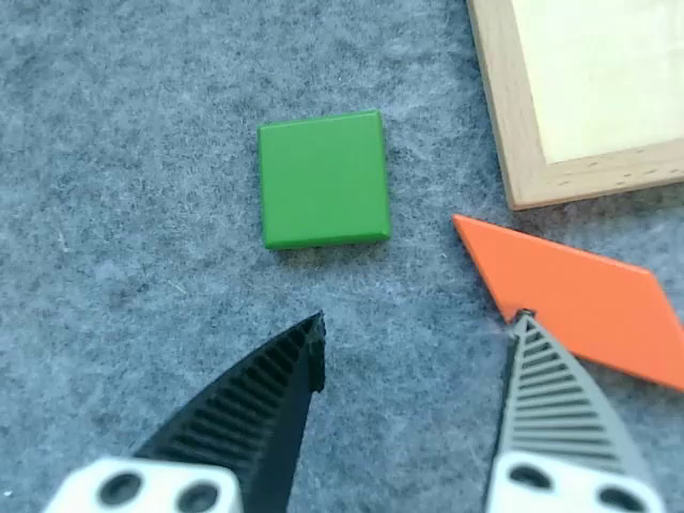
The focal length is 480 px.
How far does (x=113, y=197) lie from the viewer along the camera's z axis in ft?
0.482

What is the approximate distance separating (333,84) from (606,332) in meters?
0.098

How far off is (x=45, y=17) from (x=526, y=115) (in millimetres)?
153

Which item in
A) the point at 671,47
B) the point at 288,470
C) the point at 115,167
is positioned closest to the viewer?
the point at 288,470

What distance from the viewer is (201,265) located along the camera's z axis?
141mm

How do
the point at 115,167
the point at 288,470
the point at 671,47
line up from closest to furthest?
the point at 288,470 < the point at 671,47 < the point at 115,167

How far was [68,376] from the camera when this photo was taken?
0.144 m

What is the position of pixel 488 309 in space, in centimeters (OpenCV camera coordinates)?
(3.9, 1.4, 12.9)

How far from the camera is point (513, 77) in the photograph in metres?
0.126

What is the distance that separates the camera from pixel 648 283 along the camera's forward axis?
0.115 m

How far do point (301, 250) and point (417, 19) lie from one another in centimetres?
7.4

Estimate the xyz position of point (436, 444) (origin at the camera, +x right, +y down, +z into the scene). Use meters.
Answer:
(0.025, 0.050, 0.128)

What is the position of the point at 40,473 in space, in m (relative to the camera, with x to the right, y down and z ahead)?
(-0.089, 0.065, 0.142)

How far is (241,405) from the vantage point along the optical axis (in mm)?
95

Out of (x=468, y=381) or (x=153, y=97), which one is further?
(x=153, y=97)

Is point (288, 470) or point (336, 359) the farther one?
point (336, 359)

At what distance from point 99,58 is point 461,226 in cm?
12.3

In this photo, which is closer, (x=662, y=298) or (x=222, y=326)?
(x=662, y=298)

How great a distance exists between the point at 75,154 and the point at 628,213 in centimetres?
16.0

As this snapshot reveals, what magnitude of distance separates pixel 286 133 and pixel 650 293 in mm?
99

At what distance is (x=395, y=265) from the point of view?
0.437 ft

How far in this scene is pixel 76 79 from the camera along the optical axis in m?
0.152

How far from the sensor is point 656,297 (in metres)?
0.114
